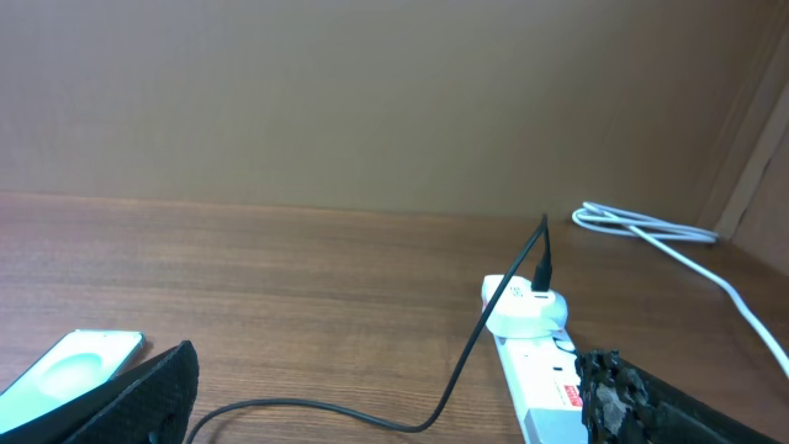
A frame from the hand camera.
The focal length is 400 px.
Tell me the sideways distance I'd have to cover to line up with the phone at <91, 353>. Measure in inches. -> Left by 9.6in.
How far is the phone at <91, 353> beyond where the jaws currently end, along the gripper axis in inches? -> Approximately 6.9in.
